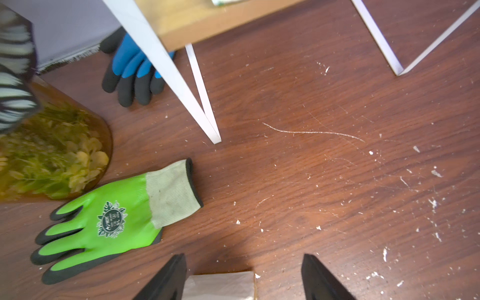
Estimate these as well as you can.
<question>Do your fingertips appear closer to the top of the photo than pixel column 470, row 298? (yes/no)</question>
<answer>Yes</answer>
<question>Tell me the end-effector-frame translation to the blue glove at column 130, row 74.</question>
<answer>Left 168 millimeters, up 81 millimeters and forward 225 millimeters</answer>
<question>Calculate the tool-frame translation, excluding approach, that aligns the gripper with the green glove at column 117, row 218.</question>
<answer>Left 166 millimeters and down 80 millimeters</answer>
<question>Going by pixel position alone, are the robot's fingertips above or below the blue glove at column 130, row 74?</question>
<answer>Below</answer>
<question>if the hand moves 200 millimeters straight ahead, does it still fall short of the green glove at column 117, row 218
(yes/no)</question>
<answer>No</answer>
